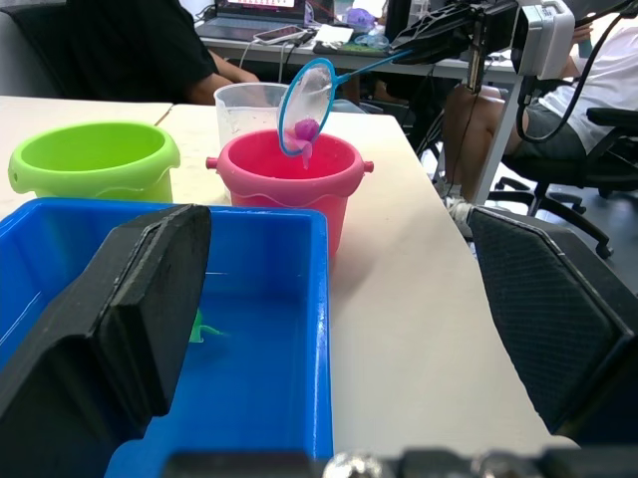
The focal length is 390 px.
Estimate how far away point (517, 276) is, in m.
0.078
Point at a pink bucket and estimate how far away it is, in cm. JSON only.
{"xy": [262, 178], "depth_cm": 27.0}
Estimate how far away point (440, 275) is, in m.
0.337
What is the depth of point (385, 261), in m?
0.348
